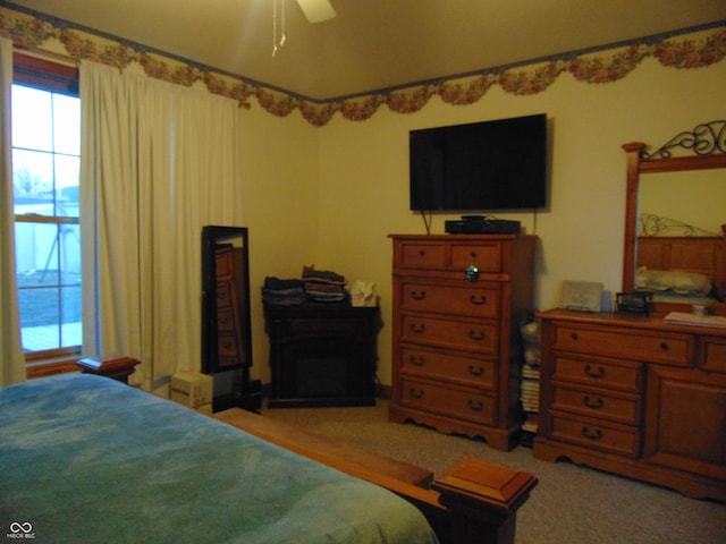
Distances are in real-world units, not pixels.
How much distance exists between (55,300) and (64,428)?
1803 mm

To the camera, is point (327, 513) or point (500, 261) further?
point (500, 261)

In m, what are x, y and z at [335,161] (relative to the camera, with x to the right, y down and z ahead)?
(-0.24, -0.96, 4.46)

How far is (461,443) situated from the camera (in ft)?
10.7

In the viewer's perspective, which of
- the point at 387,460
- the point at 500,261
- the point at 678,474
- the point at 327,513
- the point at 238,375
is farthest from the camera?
the point at 238,375

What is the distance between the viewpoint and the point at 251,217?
13.1 feet

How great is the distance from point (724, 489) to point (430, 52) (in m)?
2.99

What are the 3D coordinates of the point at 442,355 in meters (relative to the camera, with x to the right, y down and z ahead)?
(0.53, 0.55, 3.36)

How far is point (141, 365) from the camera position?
10.5ft

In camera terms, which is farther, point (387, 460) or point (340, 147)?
point (340, 147)

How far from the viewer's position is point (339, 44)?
136 inches

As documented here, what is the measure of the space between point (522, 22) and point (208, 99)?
2102 millimetres

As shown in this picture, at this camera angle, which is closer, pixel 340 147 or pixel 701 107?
pixel 701 107

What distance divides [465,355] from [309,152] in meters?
2.28

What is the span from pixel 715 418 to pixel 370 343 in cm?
222

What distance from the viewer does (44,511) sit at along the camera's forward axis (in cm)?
101

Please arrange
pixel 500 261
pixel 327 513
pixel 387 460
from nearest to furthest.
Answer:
1. pixel 327 513
2. pixel 387 460
3. pixel 500 261

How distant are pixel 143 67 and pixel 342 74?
4.60ft

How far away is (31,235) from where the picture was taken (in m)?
2.87

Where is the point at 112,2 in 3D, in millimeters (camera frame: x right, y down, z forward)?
(-1337, -1440, 2734)

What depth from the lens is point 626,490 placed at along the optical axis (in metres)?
2.65

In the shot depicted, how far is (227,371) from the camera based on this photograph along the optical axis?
369cm

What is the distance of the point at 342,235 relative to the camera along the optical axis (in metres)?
4.44
